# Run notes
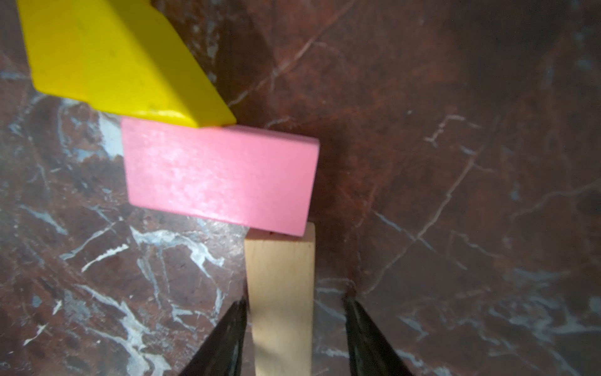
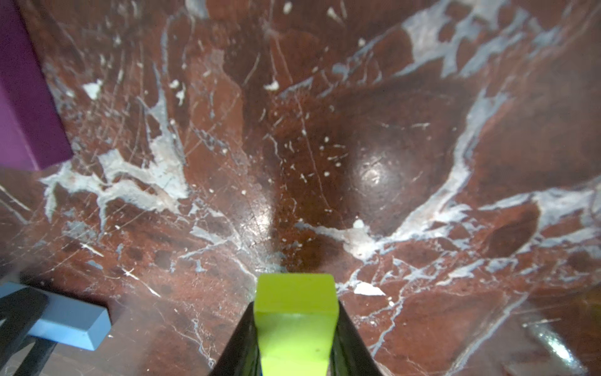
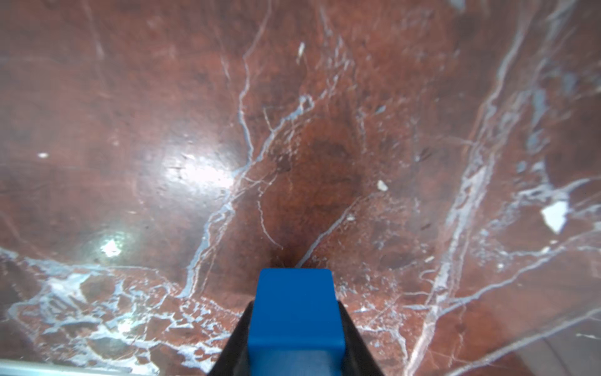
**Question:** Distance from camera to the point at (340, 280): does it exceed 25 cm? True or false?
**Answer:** False.

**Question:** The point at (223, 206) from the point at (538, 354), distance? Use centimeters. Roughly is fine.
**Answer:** 21 cm.

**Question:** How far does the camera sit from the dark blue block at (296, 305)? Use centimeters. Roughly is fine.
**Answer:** 8 cm.

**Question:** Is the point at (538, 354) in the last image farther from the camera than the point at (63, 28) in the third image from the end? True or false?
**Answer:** True.

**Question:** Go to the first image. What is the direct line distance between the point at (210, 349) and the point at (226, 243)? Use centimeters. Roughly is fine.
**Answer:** 4 cm.

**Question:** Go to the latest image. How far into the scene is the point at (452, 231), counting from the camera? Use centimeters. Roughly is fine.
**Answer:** 9 cm.

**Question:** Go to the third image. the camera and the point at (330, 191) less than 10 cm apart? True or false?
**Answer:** True.

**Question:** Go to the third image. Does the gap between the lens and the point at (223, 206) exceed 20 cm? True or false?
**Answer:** False.

